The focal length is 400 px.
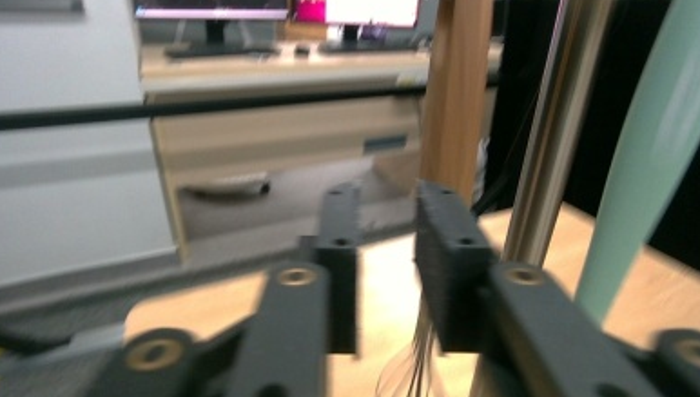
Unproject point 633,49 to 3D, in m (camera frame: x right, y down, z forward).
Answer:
(0.933, -0.490, 1.285)

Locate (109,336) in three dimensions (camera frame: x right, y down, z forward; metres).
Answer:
(-0.733, 0.420, 1.193)

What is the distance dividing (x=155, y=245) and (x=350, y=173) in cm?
116.2

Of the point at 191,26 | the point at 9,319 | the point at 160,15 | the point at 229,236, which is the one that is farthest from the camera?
the point at 191,26

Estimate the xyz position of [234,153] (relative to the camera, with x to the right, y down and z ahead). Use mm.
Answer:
(-430, -169, 1462)

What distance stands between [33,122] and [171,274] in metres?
0.743

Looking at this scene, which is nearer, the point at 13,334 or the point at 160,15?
the point at 13,334

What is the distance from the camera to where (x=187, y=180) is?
143.3 centimetres

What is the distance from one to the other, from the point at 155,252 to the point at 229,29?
1.077 meters

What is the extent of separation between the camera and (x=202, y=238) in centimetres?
168.0

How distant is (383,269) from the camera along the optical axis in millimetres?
609

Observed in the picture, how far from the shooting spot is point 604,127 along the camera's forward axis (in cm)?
144.1

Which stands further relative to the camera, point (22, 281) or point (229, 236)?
point (229, 236)

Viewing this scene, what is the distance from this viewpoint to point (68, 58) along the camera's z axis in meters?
1.087

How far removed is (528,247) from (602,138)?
155.4cm

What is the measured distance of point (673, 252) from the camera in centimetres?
131.0

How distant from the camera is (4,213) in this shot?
1202 millimetres

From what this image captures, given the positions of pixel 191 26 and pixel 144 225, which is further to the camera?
pixel 191 26

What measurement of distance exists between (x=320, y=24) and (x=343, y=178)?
83.8 centimetres

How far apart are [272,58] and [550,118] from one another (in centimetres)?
145.3

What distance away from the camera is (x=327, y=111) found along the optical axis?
5.051ft

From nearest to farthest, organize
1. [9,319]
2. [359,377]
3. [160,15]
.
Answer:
[359,377]
[9,319]
[160,15]

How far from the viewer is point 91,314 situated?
128.7 cm
